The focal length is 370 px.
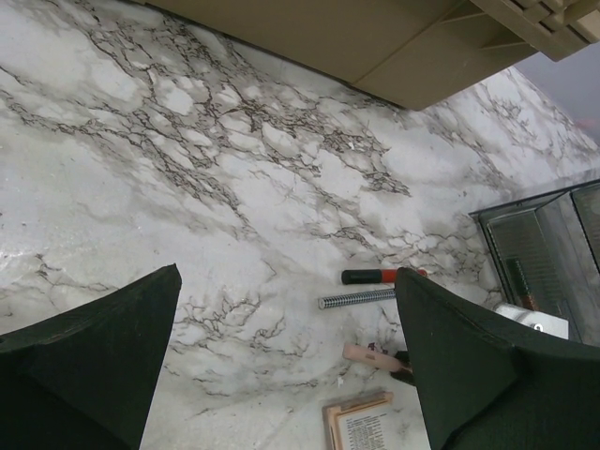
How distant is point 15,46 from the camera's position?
231mm

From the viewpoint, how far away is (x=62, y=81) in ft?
0.791

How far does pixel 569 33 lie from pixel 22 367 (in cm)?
36.4

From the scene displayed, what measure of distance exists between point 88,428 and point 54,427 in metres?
0.013

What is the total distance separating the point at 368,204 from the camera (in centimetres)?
36.9

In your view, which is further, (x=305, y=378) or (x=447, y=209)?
(x=447, y=209)

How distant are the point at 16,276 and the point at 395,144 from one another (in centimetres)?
35.7

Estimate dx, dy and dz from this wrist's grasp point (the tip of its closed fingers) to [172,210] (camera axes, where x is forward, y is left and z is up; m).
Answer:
(0.114, 0.087, 0.032)

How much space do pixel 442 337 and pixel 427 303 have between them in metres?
0.014

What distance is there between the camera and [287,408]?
28.1cm

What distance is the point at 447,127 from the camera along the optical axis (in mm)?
474

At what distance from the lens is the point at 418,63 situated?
1.109ft

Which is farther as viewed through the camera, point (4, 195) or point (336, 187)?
point (336, 187)

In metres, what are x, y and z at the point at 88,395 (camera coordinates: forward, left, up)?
(0.086, 0.051, -0.039)

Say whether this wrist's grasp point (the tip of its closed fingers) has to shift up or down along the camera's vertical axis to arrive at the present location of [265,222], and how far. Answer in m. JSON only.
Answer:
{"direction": "up", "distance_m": 0.024}

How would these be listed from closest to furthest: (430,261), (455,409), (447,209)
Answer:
(455,409) → (430,261) → (447,209)

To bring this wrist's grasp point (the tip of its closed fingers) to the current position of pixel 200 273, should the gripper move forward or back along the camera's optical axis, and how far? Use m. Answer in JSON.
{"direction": "forward", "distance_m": 0.116}

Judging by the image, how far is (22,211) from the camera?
216 mm

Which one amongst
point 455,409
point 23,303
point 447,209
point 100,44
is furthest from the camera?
point 447,209

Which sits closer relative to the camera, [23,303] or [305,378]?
[23,303]

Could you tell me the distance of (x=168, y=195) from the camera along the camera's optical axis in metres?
0.264

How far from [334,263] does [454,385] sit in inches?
9.44

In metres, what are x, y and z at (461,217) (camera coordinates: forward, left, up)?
(0.452, -0.196, 0.015)

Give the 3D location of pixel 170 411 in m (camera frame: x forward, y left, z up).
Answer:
(0.237, 0.087, -0.118)

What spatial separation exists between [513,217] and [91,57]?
0.382m

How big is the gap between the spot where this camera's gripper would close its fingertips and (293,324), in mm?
160

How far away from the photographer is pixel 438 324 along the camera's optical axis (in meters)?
0.104
